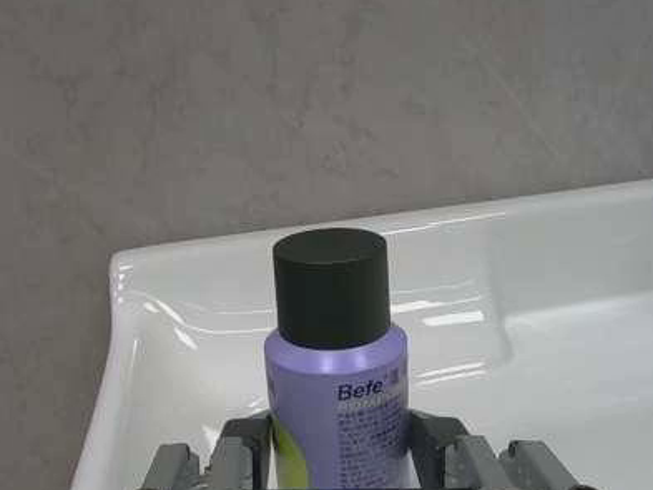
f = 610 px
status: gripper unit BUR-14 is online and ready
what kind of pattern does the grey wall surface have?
faint mottled, stone-like marks
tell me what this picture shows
a gripper's dark fingers are around a purple bottle with a black cap, in front of a glossy white basin and a grey wall.
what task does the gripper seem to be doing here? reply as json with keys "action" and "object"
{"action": "gripping", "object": "purple bottle with a black cap"}
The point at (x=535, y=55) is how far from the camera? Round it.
32 cm
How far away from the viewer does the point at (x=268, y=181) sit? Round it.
31 cm
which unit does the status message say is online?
BUR-14
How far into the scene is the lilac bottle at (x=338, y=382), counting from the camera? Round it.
16 cm
